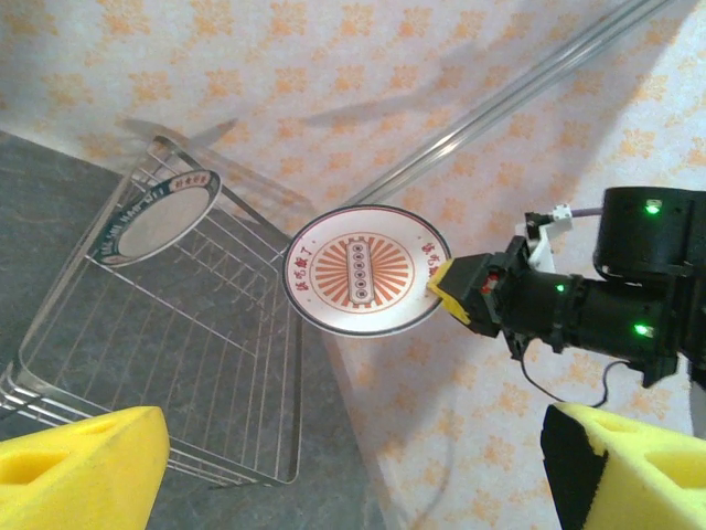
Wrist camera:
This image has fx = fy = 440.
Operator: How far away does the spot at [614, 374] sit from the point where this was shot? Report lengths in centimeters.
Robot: 66.2 centimeters
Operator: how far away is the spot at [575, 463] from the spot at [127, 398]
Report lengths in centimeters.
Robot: 52.3 centimeters
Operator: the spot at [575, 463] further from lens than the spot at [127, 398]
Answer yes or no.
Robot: No
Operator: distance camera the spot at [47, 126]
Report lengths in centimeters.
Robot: 55.7 centimeters
